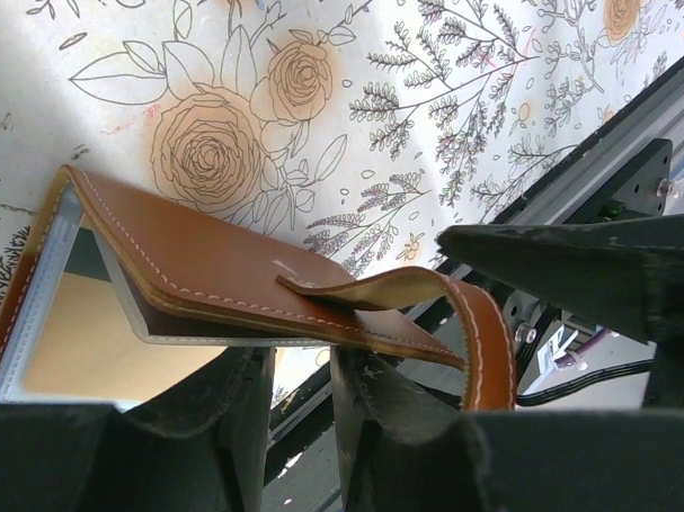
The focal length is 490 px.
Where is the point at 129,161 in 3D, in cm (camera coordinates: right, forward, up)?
(-6.2, 13.7, 2.7)

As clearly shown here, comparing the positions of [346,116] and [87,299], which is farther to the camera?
[346,116]

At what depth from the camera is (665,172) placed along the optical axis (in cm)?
37.0

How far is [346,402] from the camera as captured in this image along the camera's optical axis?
8.9 cm

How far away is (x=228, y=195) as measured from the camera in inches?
6.32

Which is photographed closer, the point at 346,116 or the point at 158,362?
the point at 158,362

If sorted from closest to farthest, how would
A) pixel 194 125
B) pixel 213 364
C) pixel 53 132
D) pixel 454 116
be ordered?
pixel 213 364
pixel 53 132
pixel 194 125
pixel 454 116

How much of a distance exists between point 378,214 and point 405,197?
1.7cm

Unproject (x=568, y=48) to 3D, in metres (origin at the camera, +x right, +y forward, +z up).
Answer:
(0.117, 0.262, 0.108)

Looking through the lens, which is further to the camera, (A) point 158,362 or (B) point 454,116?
(B) point 454,116

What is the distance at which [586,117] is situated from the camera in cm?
29.5

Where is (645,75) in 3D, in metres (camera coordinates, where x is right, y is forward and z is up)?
(0.195, 0.327, 0.116)

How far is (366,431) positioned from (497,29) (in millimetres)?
210

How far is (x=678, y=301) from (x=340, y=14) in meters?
0.134

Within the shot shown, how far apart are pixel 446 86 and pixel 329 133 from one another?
65 millimetres

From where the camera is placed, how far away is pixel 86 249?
0.135 meters

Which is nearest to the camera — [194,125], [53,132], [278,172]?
[53,132]

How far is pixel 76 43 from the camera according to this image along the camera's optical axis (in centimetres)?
12.0

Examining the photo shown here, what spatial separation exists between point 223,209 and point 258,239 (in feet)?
0.052

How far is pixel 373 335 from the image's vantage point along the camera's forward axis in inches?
4.75

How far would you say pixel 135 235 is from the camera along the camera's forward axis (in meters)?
0.103

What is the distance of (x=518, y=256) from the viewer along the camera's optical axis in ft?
0.464

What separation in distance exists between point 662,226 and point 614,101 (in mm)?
227
